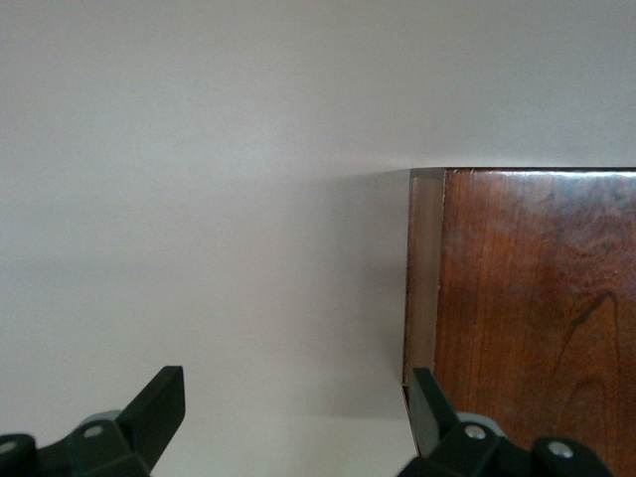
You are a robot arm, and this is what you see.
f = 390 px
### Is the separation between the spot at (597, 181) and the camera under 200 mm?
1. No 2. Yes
1. No

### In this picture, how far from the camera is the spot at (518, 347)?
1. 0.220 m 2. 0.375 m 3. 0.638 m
2. 0.375 m

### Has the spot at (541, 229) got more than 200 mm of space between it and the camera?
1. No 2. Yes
2. Yes

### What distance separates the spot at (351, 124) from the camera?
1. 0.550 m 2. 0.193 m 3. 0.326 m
1. 0.550 m

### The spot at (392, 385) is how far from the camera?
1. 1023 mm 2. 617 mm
2. 617 mm

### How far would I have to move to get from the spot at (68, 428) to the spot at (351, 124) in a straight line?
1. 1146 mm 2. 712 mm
2. 712 mm

